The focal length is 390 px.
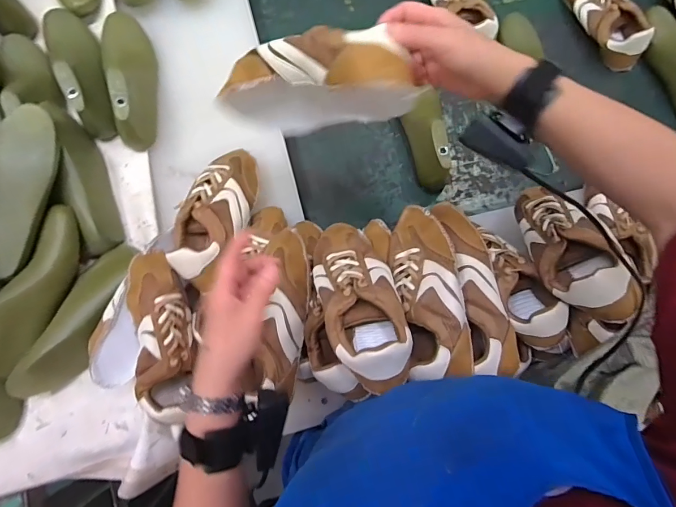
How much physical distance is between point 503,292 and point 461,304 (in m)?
0.079

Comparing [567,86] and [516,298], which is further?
[516,298]

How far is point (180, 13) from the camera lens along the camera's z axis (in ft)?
2.266

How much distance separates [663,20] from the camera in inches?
29.33

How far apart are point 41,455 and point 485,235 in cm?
69.8

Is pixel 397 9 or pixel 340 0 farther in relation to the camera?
pixel 340 0

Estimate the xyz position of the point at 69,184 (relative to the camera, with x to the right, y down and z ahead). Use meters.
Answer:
(-0.391, -0.100, 0.569)

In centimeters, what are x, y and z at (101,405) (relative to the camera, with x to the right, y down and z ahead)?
(-33.2, 21.3, 55.0)

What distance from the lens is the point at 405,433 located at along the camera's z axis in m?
0.274

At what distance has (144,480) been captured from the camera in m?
0.528

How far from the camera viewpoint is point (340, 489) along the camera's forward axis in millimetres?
252

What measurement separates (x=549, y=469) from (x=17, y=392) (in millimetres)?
627

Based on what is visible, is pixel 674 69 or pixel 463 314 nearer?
pixel 463 314

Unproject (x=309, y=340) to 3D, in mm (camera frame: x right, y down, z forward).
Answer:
(-36, 110, 498)

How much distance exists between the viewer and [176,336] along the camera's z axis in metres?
0.500

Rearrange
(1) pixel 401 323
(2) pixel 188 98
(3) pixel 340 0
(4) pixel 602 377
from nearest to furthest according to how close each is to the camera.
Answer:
(1) pixel 401 323
(4) pixel 602 377
(2) pixel 188 98
(3) pixel 340 0

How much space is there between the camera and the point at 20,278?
1.750 feet

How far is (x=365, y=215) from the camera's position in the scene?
2.266 ft

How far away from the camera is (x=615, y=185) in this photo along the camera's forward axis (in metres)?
0.323

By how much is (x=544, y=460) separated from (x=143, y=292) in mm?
457

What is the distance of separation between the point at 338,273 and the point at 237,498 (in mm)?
250

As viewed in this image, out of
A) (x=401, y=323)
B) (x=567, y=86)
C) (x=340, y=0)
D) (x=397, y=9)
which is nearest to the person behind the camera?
(x=567, y=86)

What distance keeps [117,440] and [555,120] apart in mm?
665
